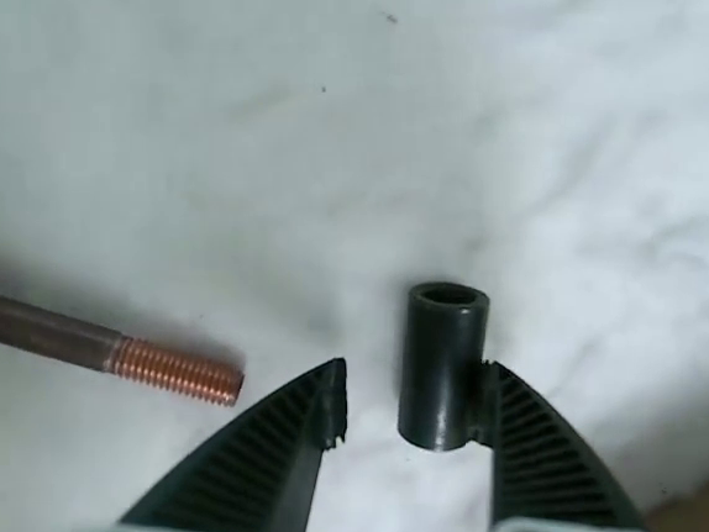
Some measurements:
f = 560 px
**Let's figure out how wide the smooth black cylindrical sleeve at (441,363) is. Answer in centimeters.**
The smooth black cylindrical sleeve at (441,363): about 1.7 centimeters.

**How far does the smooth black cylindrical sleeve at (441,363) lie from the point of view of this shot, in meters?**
Its depth is about 0.114 meters.

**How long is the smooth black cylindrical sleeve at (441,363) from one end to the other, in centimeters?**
I'd put the smooth black cylindrical sleeve at (441,363) at 3.7 centimeters.

